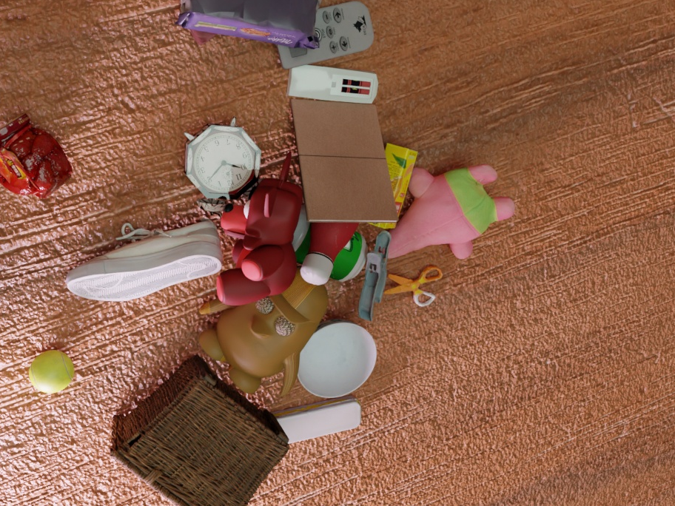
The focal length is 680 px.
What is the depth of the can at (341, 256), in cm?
110.3
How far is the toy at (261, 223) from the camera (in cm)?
97.5
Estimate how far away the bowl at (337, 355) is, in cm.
118.6
